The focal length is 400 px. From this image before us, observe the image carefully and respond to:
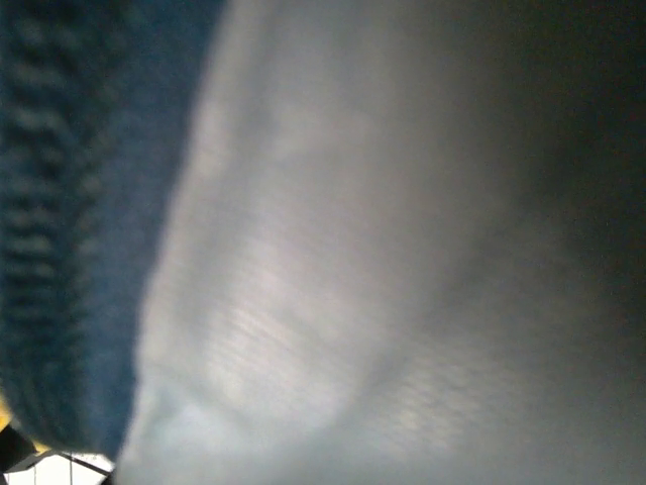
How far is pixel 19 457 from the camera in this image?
0.641ft

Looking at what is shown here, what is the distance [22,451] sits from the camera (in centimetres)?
19.6
